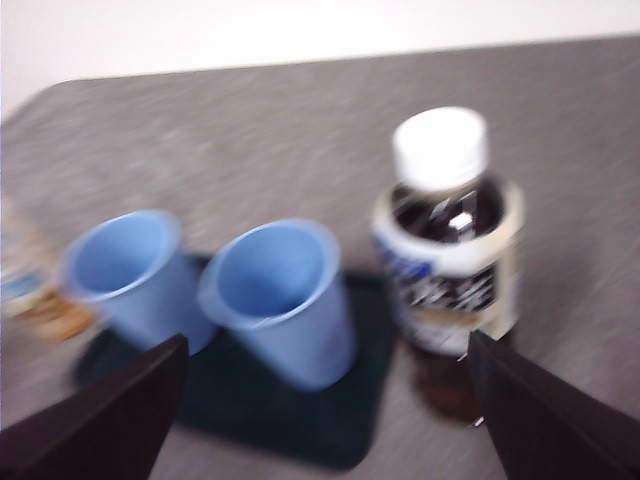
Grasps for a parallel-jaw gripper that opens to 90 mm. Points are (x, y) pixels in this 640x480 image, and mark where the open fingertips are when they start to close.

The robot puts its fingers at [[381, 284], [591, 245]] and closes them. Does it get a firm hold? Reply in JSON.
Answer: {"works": false, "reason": "misses"}

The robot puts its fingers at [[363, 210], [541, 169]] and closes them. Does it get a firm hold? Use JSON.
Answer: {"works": true}

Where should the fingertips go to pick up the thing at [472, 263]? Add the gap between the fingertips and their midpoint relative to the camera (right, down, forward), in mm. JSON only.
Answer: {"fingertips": [[350, 210], [566, 193]], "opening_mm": 84, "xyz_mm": [50, -14, 183]}

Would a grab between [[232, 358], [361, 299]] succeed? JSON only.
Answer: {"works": false, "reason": "blocked"}

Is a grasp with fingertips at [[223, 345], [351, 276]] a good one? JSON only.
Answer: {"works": true}

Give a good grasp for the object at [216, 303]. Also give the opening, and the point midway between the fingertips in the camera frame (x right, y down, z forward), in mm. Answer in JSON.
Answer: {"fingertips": [[216, 327], [342, 263]], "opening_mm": 90, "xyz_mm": [-30, 37, 292]}

